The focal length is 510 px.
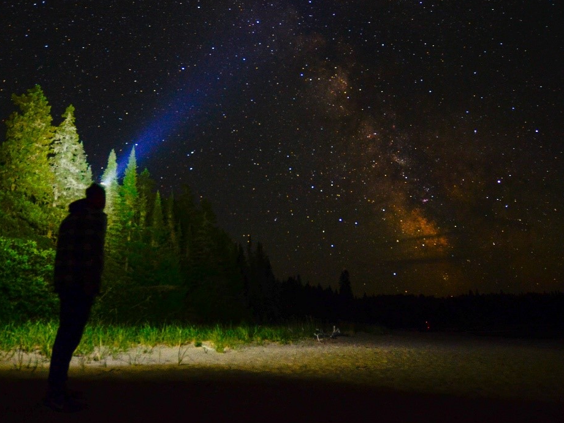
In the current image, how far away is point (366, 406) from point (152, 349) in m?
7.17

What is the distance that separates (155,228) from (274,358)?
114ft

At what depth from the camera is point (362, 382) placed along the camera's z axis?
761cm

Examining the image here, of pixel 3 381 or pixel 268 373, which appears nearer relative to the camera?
pixel 3 381

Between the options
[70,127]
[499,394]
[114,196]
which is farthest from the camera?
[114,196]

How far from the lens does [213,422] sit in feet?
15.4

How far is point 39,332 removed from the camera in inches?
436

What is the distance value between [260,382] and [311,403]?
4.97ft

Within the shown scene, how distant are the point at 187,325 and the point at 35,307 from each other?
7.97 m

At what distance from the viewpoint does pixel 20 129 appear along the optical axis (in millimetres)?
25543

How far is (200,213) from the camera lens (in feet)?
165

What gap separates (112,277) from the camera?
102 ft

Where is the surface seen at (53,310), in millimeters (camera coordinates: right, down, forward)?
(-11128, 4810, 24364)

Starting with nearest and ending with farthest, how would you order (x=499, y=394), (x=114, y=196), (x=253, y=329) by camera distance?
(x=499, y=394) → (x=253, y=329) → (x=114, y=196)

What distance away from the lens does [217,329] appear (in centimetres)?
1672

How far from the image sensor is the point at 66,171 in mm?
25964

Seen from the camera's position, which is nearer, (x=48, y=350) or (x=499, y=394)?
(x=499, y=394)

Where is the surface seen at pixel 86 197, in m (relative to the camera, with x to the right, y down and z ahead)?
(-2.18, -0.15, 5.54)

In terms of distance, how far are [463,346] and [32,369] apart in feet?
43.1

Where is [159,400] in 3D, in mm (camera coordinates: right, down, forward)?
(-1329, 2038, 5533)

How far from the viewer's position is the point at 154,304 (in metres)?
36.6

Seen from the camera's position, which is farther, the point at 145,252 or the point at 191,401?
the point at 145,252

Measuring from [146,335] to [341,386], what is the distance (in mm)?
7916
